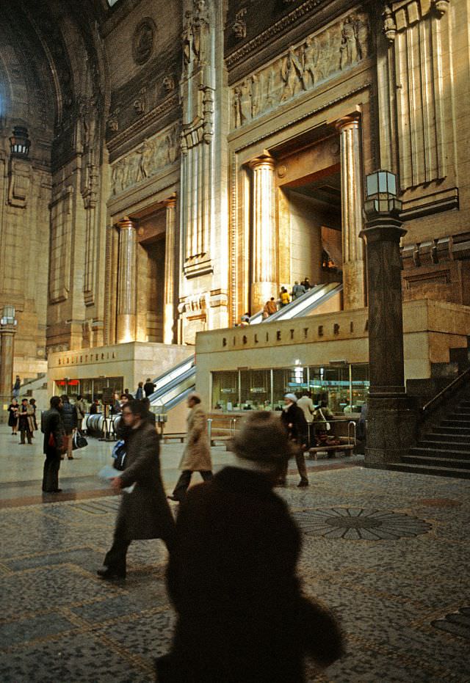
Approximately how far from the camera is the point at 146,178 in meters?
30.5

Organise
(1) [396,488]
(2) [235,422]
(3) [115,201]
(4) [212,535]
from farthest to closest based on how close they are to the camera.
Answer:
(3) [115,201]
(2) [235,422]
(1) [396,488]
(4) [212,535]

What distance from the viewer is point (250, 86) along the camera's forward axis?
2461 centimetres

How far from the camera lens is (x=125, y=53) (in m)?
32.7

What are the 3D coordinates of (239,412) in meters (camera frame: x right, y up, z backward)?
(0.14, -2.09, -17.14)

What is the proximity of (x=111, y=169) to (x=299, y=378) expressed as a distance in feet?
75.3

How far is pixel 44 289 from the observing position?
125ft

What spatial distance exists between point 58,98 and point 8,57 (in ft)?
13.3

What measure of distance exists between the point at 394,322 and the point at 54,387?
21992 mm

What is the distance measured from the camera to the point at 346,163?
20328 millimetres

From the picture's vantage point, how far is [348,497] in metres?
7.10

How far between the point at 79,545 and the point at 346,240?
16.6m

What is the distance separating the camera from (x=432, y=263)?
644 inches

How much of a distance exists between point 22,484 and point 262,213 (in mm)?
17564

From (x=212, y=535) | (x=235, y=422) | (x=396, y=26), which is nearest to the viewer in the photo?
(x=212, y=535)

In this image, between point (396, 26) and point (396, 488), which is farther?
point (396, 26)

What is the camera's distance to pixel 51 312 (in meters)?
37.3

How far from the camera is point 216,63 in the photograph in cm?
2578

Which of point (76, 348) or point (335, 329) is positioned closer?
point (335, 329)

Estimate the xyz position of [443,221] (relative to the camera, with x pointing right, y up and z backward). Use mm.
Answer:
(5785, 3314, -16172)

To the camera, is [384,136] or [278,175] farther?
[278,175]

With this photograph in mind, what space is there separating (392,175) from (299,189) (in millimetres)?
14968

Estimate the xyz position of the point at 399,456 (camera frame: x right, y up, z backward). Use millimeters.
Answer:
(2804, -1969, -9977)
